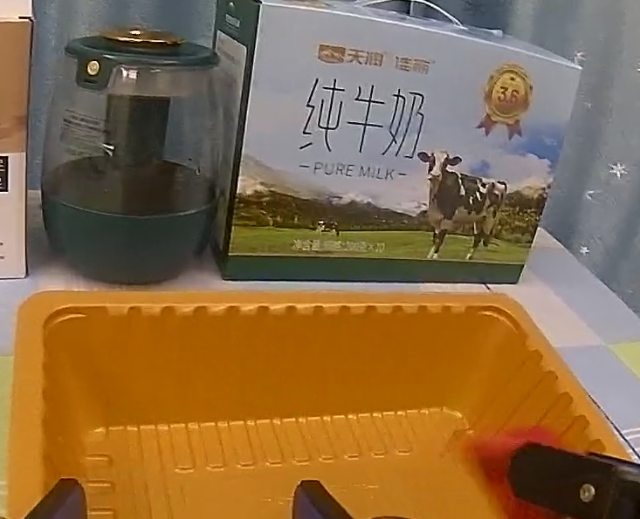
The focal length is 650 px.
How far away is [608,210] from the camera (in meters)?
0.760

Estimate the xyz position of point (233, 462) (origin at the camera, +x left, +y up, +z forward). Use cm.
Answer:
(4.1, -10.0, 30.8)

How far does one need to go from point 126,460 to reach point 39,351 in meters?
0.076

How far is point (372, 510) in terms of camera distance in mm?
301

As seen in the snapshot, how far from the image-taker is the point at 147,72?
0.377 metres

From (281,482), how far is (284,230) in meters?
0.211

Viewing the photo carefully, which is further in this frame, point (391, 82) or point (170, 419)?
point (391, 82)

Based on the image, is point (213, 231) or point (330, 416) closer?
point (330, 416)

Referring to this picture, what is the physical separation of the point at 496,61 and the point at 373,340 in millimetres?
254

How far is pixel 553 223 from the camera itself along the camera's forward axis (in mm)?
777

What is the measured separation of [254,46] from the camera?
0.404 metres

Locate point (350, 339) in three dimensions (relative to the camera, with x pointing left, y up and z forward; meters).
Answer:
(-0.016, -0.041, 0.335)

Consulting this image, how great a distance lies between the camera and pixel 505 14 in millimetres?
639

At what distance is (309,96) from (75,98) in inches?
6.01

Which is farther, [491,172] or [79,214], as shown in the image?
[491,172]

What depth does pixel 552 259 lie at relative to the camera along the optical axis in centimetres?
65.3

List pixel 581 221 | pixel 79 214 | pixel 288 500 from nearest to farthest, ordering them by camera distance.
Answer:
pixel 288 500
pixel 79 214
pixel 581 221

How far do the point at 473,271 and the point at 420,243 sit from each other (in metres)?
0.065

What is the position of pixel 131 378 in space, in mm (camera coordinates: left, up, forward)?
(90, -57, 300)

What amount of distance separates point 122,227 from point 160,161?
0.049 m

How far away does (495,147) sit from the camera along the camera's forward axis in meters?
0.500

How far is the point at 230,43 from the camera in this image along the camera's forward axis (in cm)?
44.1

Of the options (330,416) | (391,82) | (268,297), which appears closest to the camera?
(268,297)
